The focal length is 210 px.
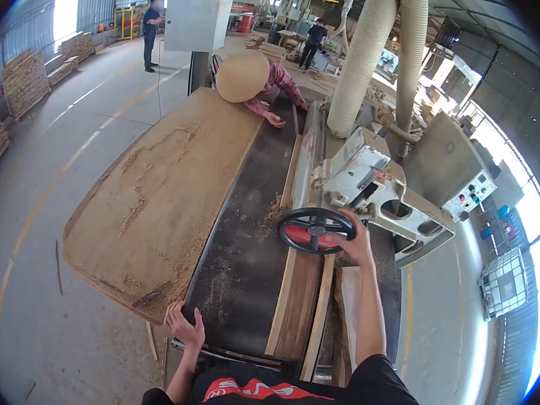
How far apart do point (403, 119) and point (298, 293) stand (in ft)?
3.493

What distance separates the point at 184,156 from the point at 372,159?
0.766m

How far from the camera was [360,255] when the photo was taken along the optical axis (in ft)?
1.591

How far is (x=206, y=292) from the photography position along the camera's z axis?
0.583 meters

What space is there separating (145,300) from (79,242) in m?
0.340

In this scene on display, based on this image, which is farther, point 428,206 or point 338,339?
point 428,206

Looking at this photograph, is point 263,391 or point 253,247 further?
point 253,247

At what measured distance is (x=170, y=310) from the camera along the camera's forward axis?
0.495 m

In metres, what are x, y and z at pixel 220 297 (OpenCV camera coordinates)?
(-0.153, 0.295, 0.587)

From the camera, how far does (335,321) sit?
2.033 ft

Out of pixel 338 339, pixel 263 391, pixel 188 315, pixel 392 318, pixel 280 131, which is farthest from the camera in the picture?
pixel 280 131

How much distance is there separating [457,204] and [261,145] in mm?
1014

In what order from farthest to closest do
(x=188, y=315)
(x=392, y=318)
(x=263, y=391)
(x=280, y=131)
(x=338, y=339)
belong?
1. (x=280, y=131)
2. (x=392, y=318)
3. (x=338, y=339)
4. (x=188, y=315)
5. (x=263, y=391)

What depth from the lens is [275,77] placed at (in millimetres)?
1238

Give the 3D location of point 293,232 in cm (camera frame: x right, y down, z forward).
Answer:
(8.4, 10.6, 71.9)

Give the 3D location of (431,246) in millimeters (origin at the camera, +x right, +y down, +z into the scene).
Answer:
(844, 213, 820)

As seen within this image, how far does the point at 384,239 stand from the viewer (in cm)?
89.7

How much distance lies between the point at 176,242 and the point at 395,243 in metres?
0.996

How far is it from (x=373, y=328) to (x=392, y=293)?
1.688ft

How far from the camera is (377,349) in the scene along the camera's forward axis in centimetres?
33.2

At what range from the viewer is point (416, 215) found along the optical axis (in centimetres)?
70.8

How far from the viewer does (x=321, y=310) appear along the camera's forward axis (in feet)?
1.938
